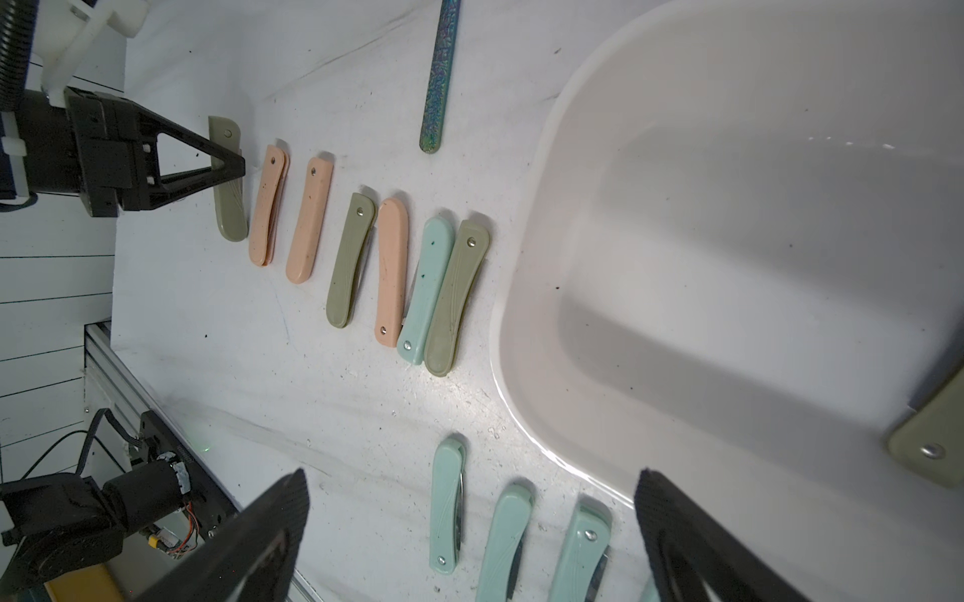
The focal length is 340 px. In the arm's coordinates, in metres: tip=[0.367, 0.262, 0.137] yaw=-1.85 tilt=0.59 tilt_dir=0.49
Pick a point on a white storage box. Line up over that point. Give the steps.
White storage box: pixel (730, 209)
Spot straight below the gripper: (530, 416)
Gap right in the image ≈ 0.081 m
Gap up in the image ≈ 0.089 m
Image right, in the arm's axes = (cos(yaw), sin(yaw)) = (cos(-1.85), sin(-1.85)) = (-0.276, -0.961)
Image up, in the arm's axes = (-sin(yaw), cos(yaw)) = (0.961, -0.276)
Move = gap right × image right + gap up × image up = 0.081 × (-0.276, -0.961) + 0.089 × (0.961, -0.276) = (0.063, -0.102) m
Goal = tip + move = (0.367, 0.262) + (0.063, -0.102) = (0.430, 0.160) m
Distance to move = √(0.063² + (-0.102)²) = 0.120 m
Lined up before moving (within 0.02 m)? 0.120 ≥ 0.02, so no
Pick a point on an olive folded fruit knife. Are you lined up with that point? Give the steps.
Olive folded fruit knife: pixel (229, 209)
Spot straight below the gripper: (530, 416)
Gap right in the image ≈ -0.301 m
Gap up in the image ≈ 0.117 m
Image right, in the arm's axes = (cos(yaw), sin(yaw)) = (cos(-1.85), sin(-1.85)) = (-0.276, -0.961)
Image up, in the arm's axes = (-sin(yaw), cos(yaw)) = (0.961, -0.276)
Move = gap right × image right + gap up × image up = -0.301 × (-0.276, -0.961) + 0.117 × (0.961, -0.276) = (0.196, 0.257) m
Goal = tip + move = (0.367, 0.262) + (0.196, 0.257) = (0.563, 0.519) m
Distance to move = √(0.196² + 0.257²) = 0.323 m
Lined up (within 0.02 m)? 0.323 ≥ 0.02, so no
